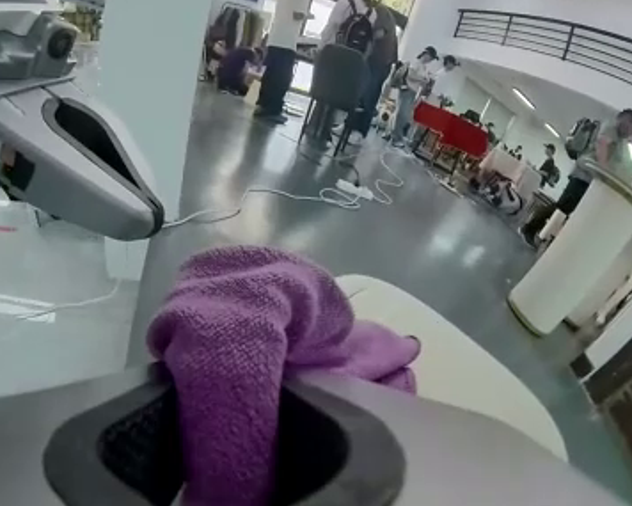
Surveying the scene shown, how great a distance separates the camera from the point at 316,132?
8.090 ft

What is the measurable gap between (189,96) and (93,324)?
31.53 inches

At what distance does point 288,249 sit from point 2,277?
114.5 cm

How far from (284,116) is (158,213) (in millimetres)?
3135

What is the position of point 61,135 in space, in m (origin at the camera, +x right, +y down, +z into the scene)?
(-0.114, -0.054, 0.080)

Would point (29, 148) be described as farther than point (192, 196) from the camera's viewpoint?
No

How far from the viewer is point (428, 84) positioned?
11.235ft

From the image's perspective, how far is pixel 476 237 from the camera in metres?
1.985

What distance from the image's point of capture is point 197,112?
1.984m

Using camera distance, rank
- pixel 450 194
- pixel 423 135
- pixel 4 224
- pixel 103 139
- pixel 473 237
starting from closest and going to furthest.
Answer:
pixel 103 139 → pixel 4 224 → pixel 473 237 → pixel 450 194 → pixel 423 135

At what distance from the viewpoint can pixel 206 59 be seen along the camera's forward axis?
3985mm

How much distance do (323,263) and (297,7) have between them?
243.2 cm

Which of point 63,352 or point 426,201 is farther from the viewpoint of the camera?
point 426,201

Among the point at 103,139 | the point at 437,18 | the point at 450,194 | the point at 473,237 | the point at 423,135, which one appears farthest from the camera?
the point at 437,18

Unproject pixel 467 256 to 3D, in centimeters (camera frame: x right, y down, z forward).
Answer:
(90.6, 3.0, 160.2)

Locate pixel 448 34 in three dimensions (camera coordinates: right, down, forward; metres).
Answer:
(3.675, -5.222, 5.565)

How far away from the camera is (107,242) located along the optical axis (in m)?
0.726

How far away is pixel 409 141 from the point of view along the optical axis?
3923 millimetres

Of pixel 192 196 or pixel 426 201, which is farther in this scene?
pixel 426 201

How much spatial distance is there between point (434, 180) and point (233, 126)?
2209 mm

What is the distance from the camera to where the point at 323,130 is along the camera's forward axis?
2472 millimetres

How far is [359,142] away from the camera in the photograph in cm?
306.3

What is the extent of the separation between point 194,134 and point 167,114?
1.143m
